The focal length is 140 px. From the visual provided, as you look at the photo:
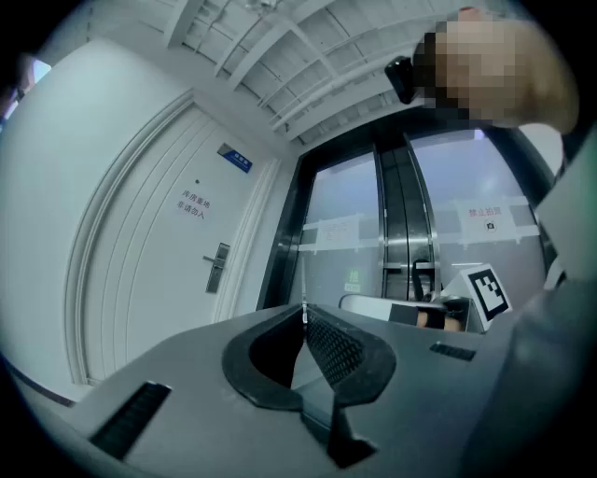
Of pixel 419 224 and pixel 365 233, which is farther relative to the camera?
pixel 365 233

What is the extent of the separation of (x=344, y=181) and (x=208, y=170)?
3.386ft

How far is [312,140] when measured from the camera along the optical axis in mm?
1524

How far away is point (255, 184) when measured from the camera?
108.7cm

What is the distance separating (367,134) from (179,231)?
1671 millimetres

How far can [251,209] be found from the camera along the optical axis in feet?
3.32

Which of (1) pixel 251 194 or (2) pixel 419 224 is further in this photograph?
(1) pixel 251 194

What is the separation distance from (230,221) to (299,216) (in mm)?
587

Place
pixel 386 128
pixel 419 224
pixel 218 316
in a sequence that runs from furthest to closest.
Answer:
pixel 386 128 > pixel 218 316 > pixel 419 224

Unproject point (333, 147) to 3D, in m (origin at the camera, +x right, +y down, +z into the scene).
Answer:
(0.351, -0.949, 1.316)

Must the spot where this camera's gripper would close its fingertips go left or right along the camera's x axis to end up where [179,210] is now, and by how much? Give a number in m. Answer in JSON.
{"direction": "left", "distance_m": 0.711}

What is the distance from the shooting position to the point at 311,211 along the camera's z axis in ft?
3.94

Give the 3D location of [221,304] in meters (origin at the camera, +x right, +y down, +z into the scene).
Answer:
(-0.500, 0.427, 0.781)

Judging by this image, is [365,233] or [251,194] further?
[251,194]

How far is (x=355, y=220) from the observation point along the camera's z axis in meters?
0.88

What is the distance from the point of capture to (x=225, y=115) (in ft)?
2.75

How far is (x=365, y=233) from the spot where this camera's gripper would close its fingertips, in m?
0.80

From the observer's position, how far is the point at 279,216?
123.1 centimetres

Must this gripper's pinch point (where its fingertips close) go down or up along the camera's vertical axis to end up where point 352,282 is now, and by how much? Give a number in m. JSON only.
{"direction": "down", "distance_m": 0.193}

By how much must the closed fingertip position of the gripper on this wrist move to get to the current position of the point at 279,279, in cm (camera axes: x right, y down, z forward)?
(-17.0, 27.3, 96.0)

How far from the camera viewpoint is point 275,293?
3.357ft

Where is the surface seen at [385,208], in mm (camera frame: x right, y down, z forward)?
(500, -172, 742)

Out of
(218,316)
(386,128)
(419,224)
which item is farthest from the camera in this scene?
(386,128)

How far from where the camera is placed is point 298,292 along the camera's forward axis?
0.94 m

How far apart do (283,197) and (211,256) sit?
2.617ft

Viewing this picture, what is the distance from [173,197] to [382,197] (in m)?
1.23

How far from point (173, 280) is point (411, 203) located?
4.579 ft
